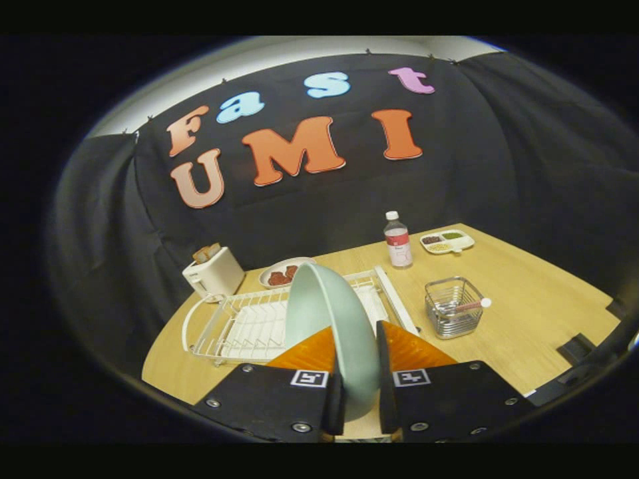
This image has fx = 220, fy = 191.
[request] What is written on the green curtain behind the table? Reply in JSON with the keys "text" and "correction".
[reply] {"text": "Fast UMI", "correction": "The curtain is black, not green."}
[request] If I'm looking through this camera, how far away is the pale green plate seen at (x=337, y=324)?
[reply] 10.3 cm
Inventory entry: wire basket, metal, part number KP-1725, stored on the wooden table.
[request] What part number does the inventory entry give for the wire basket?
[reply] The part number for the wire basket is KP-1725.
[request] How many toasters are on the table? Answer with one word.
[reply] One
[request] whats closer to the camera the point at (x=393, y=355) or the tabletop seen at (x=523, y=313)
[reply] the point at (x=393, y=355)
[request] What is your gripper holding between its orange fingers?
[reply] A pale green dish
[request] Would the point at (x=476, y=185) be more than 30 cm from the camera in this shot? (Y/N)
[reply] Y
